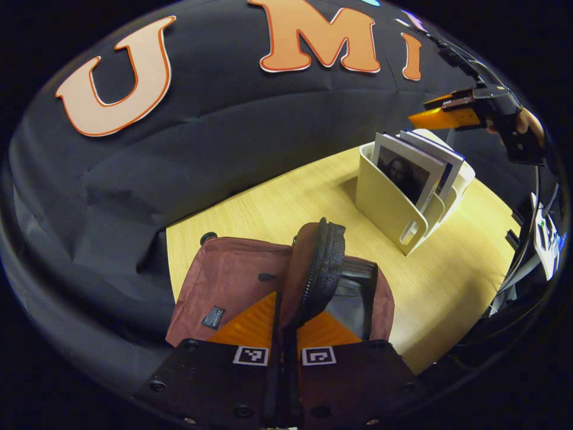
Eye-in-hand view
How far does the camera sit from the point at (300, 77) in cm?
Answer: 33.4 cm
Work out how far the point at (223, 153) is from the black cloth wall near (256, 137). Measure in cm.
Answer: 9.6 cm
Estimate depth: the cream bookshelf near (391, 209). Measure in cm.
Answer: 38.6 cm
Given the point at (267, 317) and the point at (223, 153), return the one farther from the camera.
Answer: the point at (223, 153)
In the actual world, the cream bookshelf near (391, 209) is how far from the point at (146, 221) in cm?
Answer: 66.6 cm
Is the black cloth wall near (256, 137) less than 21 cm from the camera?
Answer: no
